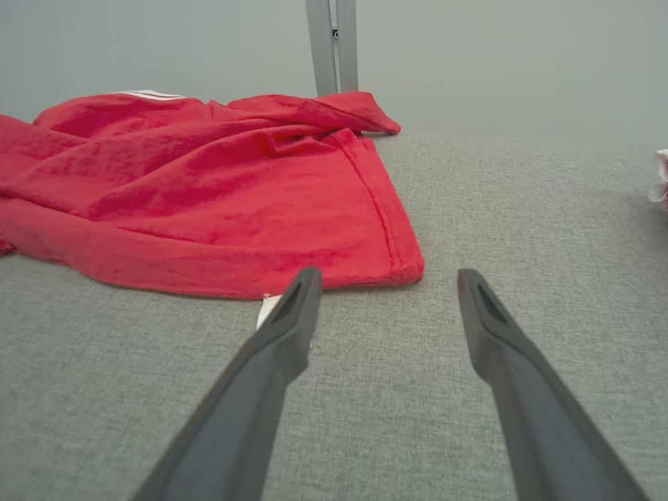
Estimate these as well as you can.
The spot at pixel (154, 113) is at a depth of 343mm.
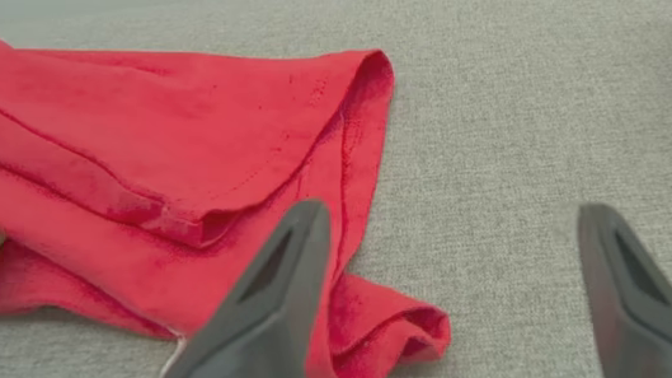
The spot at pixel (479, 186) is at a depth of 222mm.
